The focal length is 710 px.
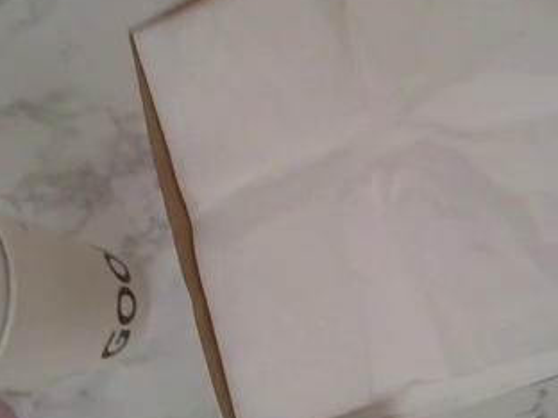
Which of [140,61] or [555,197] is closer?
[555,197]

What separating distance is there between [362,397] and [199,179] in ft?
0.395

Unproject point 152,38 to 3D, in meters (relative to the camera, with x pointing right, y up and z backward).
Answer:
(-0.060, 0.081, -0.335)

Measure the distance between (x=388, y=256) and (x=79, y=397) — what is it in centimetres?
20.4

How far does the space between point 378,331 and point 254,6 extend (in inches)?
6.08

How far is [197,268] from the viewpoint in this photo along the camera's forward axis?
311mm

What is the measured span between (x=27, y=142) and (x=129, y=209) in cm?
9.3

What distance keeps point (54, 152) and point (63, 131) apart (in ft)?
0.046

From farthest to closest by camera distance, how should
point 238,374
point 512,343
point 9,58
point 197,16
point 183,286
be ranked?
point 9,58, point 183,286, point 197,16, point 238,374, point 512,343

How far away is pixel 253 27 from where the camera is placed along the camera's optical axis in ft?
1.048

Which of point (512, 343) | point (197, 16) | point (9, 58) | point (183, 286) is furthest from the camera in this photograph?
point (9, 58)

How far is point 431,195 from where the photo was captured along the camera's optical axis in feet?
0.917

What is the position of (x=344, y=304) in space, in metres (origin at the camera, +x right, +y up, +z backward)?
(0.026, -0.039, -0.286)

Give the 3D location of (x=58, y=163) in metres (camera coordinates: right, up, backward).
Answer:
(-0.132, 0.027, -0.421)

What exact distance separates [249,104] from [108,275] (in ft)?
0.360

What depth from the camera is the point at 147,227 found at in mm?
386

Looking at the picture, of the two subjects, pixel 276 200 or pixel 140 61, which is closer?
pixel 276 200

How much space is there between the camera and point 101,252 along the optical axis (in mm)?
354

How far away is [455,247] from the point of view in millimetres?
273

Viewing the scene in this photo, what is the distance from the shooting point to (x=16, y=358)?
0.944ft

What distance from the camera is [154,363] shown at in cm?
36.9

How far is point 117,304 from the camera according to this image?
345 mm

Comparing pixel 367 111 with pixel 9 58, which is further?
pixel 9 58
